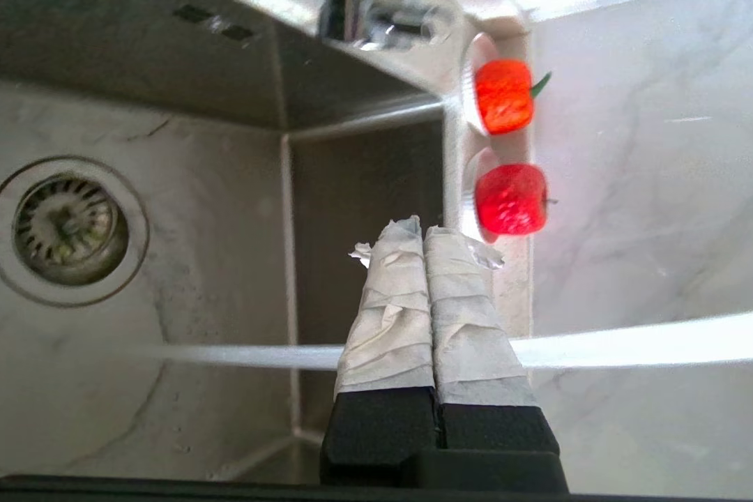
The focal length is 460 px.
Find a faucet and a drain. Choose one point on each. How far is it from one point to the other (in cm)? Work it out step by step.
Faucet: at (377, 25), depth: about 19.5 cm
Drain: at (67, 234), depth: about 35.9 cm
Gap across the image: about 25.8 cm
Depth gap = 35.9 - 19.5 = 16.4 cm
Straight-line distance = sqrt(gap across the image^2 + depth gap^2) = sqrt(25.8^2 + 16.4^2) = 30.6 cm
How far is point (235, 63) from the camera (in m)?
0.314
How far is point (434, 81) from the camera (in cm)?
41.3
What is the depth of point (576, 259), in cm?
53.6
